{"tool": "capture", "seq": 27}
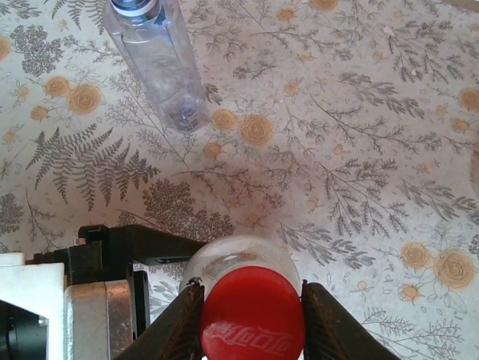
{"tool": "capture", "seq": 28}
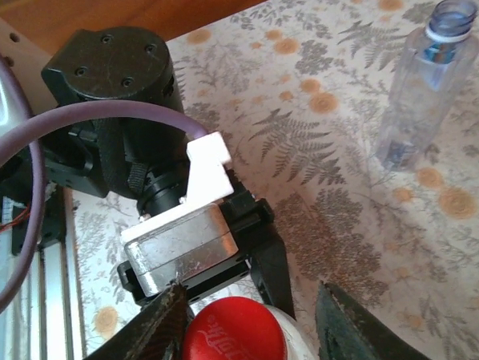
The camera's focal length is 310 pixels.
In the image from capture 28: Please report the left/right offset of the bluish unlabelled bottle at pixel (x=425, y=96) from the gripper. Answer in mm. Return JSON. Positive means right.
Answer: {"right_mm": 157}
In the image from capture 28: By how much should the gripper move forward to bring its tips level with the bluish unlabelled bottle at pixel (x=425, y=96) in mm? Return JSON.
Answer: {"answer_mm": 215}
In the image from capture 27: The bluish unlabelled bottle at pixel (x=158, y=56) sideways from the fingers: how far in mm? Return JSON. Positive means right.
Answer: {"right_mm": -70}
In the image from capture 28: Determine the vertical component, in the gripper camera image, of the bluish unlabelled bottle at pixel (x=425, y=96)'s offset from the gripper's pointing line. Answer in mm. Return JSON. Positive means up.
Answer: {"up_mm": 26}
